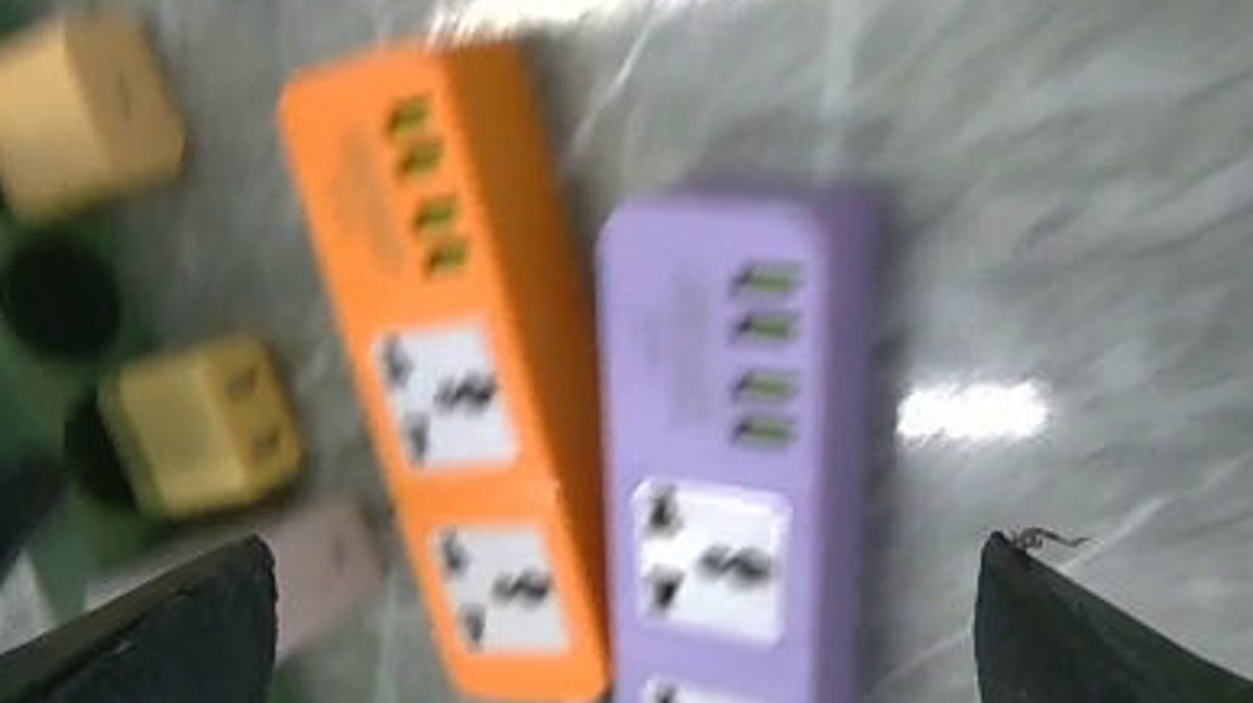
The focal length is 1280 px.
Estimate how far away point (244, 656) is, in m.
0.139
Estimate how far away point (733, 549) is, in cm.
27.1
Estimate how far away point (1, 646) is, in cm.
47.0
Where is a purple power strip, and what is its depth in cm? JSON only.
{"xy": [736, 289], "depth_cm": 25.3}
